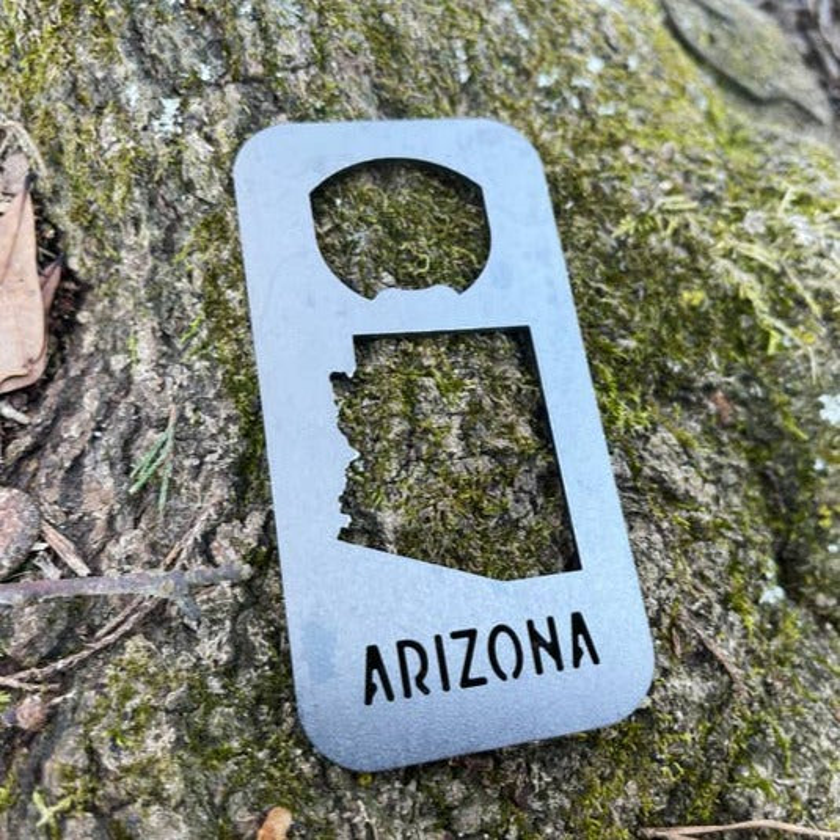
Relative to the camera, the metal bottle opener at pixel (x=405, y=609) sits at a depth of 0.205 metres.
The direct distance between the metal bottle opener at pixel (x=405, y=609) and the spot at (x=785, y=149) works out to 0.133 metres.
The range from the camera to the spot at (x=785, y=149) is 0.276 metres.
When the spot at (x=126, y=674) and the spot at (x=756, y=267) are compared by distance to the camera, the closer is the spot at (x=126, y=674).
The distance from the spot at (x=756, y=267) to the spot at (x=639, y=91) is 0.043 metres.
